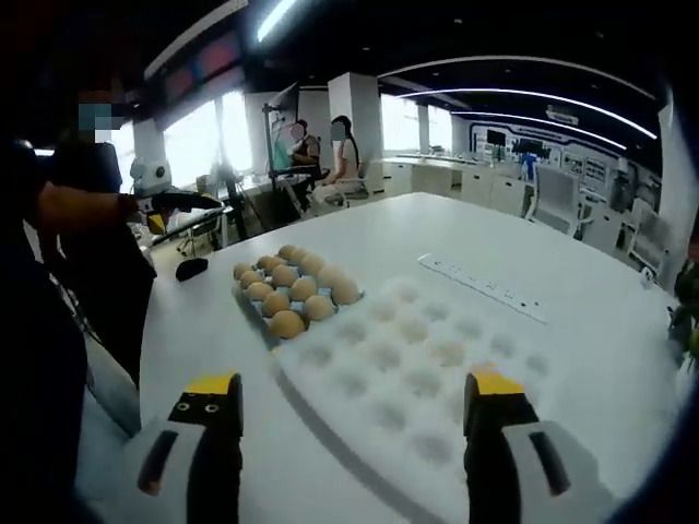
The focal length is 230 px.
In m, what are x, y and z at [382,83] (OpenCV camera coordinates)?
(0.699, -4.234, 3.962)

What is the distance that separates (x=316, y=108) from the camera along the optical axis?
3.948 metres

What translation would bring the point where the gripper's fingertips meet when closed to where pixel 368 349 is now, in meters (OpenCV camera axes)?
(0.007, 0.034, 0.114)

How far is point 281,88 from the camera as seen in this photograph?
353.6 cm

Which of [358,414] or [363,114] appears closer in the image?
[358,414]

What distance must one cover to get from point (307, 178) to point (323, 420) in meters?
2.334

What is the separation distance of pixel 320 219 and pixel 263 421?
650mm

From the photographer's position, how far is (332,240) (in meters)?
0.587

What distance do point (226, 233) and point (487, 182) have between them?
104.71 inches

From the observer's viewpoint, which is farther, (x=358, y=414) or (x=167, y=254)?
(x=167, y=254)

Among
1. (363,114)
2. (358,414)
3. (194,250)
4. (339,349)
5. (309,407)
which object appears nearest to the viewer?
(358,414)

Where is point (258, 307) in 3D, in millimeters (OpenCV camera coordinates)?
(-135, 55, 310)

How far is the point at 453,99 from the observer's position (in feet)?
15.555

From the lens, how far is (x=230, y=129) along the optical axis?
10.467ft

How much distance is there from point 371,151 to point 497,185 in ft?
9.185

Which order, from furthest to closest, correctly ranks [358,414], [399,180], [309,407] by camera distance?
[399,180] → [309,407] → [358,414]

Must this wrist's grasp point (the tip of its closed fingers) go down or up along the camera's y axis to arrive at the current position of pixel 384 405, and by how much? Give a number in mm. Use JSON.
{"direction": "down", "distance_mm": 69}

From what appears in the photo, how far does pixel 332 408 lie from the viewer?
18.4 centimetres

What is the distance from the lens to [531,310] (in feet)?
0.963

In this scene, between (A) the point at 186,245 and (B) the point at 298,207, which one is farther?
(A) the point at 186,245

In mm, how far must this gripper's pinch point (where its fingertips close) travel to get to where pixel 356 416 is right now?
90

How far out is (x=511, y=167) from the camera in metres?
1.854

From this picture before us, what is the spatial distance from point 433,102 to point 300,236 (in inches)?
271.46

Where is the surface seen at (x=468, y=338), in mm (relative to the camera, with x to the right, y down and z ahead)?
(136, 83, 238)

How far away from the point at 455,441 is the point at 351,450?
0.296 ft

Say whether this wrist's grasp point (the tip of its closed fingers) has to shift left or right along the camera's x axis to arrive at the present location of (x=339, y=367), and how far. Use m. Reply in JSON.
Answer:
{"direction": "left", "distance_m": 0.025}

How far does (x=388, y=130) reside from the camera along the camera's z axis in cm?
477.0
